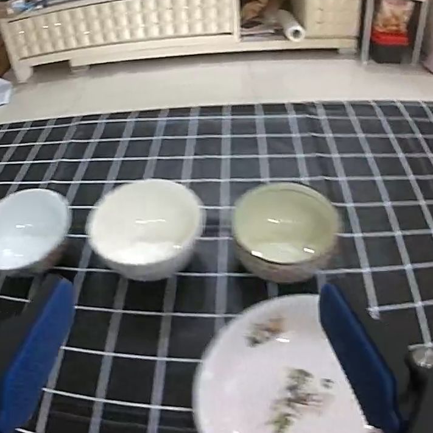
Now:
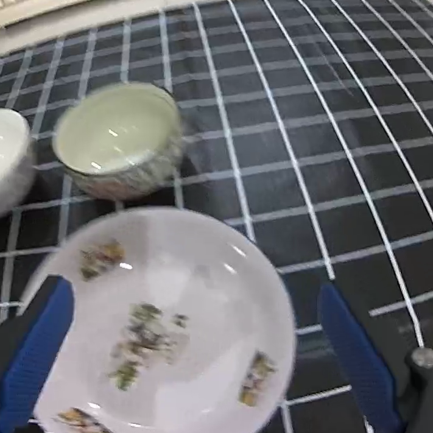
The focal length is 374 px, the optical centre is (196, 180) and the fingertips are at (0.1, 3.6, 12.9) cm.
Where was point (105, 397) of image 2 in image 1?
out of view
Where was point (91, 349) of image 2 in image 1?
[252, 402]
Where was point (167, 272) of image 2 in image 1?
[321, 346]
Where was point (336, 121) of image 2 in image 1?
out of view
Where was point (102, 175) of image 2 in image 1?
[284, 264]
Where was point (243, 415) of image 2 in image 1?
out of view
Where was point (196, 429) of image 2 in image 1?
out of view
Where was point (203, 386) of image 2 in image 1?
out of view
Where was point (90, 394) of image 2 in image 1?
out of view
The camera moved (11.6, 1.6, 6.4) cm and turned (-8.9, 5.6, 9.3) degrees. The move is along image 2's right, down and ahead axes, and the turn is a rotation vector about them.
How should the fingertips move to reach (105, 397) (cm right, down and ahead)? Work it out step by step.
Same point in image 1: out of view, so can't triangulate
Estimated depth ≈ 20.7 cm
Right of the camera ≈ -5.9 cm
Down from the camera ≈ 14.0 cm
Offset = (right, down, depth) - fingertips = (-5.9, 14.0, 20.7) - (0.1, 3.6, 12.9) = (-6.0, 10.4, 7.8) cm
Between the fingers? no
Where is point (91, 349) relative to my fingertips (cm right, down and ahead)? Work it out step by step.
Same point in image 1: (252, 402)
Lens distortion: too large to triangulate
Estimated depth ≈ 22.8 cm
Right of the camera ≈ -7.1 cm
Down from the camera ≈ 11.4 cm
Offset = (right, down, depth) - fingertips = (-7.1, 11.4, 22.8) - (0.1, 3.6, 12.9) = (-7.2, 7.8, 9.9) cm
Between the fingers? no
